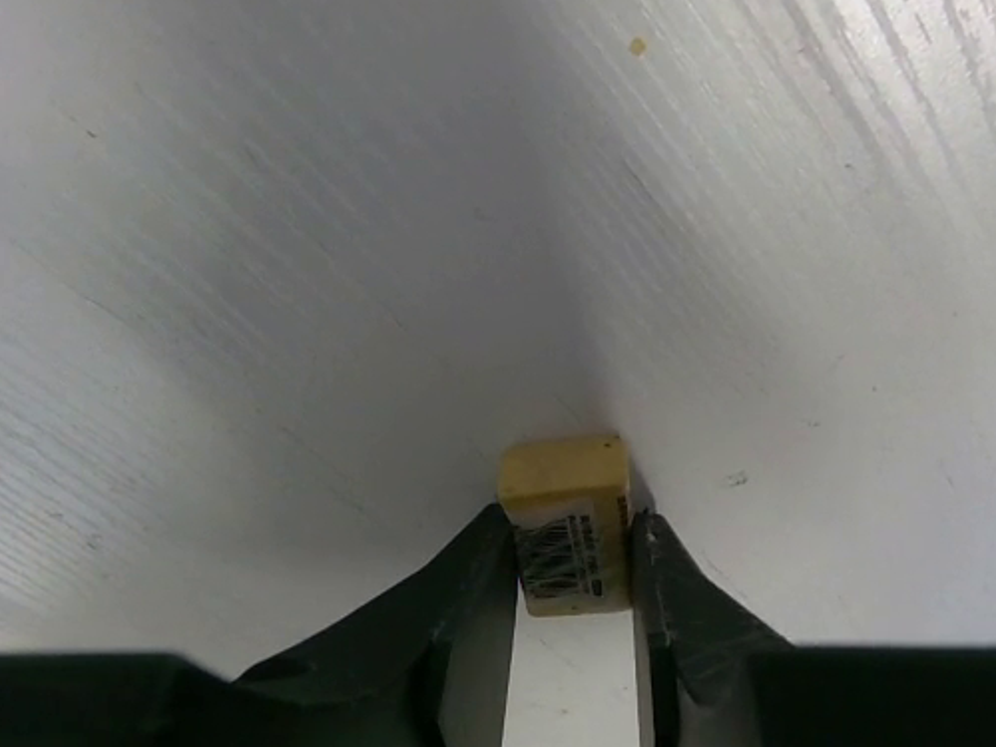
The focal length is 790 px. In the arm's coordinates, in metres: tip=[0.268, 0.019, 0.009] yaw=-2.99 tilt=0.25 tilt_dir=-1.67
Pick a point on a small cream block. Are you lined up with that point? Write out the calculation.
Small cream block: pixel (564, 475)
Going straight down, the gripper lands at: (576, 525)
Error right in the image ≈ -0.001 m
Error up in the image ≈ 0.017 m
Image right, in the arm's axes = (cos(yaw), sin(yaw)) = (cos(-2.99), sin(-2.99)) = (-0.989, -0.151)
Image up, in the arm's axes = (-sin(yaw), cos(yaw)) = (0.151, -0.989)
Move = error right × image right + error up × image up = -0.001 × (-0.989, -0.151) + 0.017 × (0.151, -0.989) = (0.004, -0.017) m
Goal = tip + move = (0.268, 0.019) + (0.004, -0.017) = (0.272, 0.002) m
Distance to move = √(0.004² + (-0.017)²) = 0.017 m
Lined up (within 0.02 m)? 0.017 < 0.02, so yes
